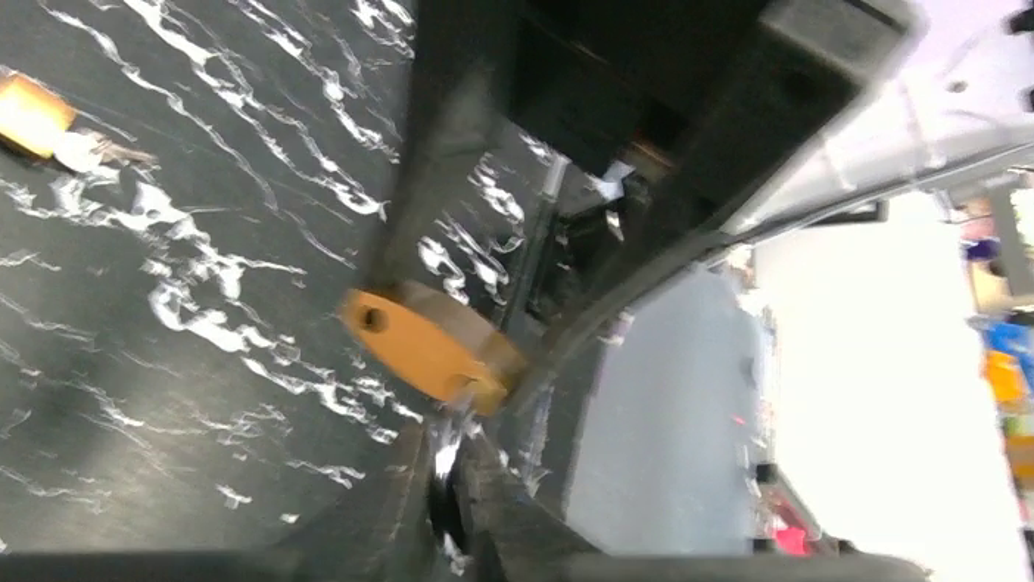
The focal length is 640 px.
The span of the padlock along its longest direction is 2.0in.
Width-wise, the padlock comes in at 1.0in.
